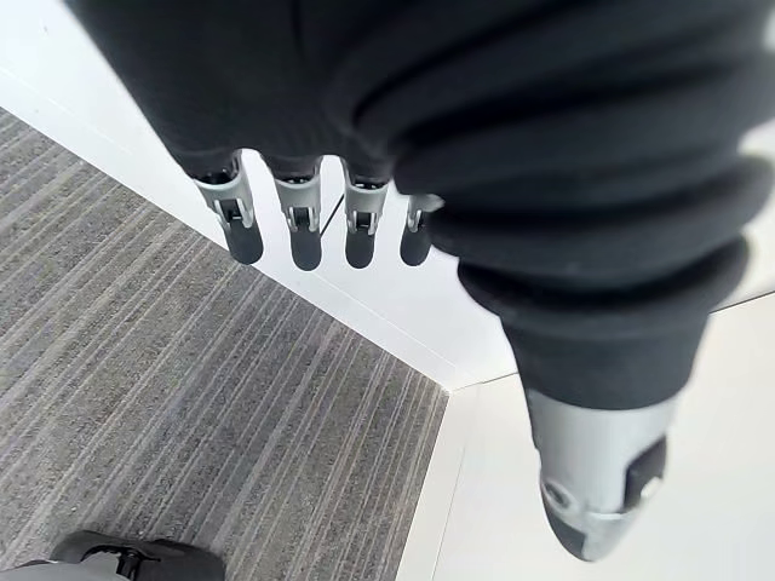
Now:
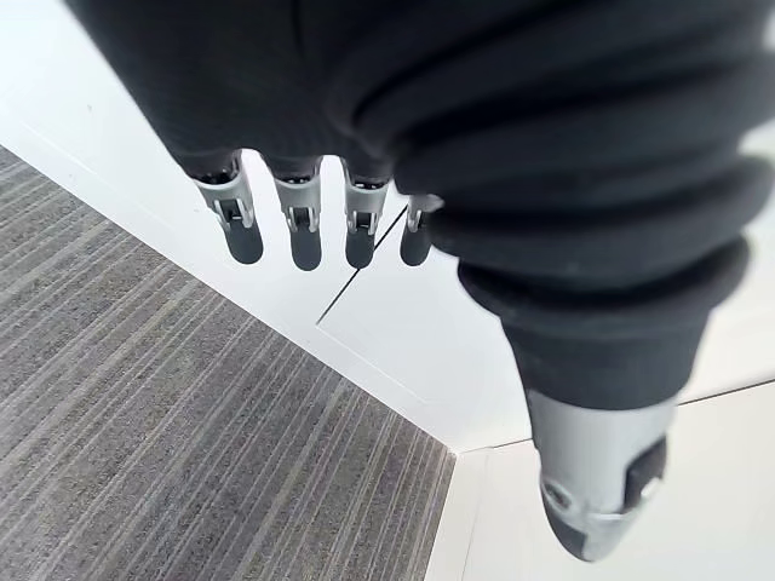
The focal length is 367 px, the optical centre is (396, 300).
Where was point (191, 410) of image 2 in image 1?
[184, 352]
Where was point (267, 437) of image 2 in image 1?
[260, 377]
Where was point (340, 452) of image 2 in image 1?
[334, 390]
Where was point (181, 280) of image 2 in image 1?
[163, 222]
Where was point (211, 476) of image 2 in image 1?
[207, 413]
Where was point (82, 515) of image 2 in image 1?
[83, 450]
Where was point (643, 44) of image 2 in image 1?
on the gripper
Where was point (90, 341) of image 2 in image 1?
[75, 285]
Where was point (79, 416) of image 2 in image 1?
[71, 358]
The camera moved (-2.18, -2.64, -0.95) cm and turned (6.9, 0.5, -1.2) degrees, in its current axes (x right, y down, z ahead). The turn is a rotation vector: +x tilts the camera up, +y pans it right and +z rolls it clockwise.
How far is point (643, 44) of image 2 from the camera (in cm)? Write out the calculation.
In image 1: it moves with the camera, so can't triangulate
Depth: about 4.5 cm
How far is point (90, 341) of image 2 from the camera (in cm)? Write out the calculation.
In image 1: (75, 285)
Lens distortion: small
Corrected for the turn = (75, 285) rotated by (-6.9, -0.5, 1.2) degrees = (69, 322)
Parallax in x = 69 - 90 = -21 px
Pixels from centre = 69 - 396 = -327 px
Depth = (focal length * move right - pixels from centre * move ahead) / parallax = (367 * (-2.18) - (-327) * (-0.95)) / (-21) = (-800.06 - 310.65) / (-21) = -1110.71 / (-21) = 52.9 cm
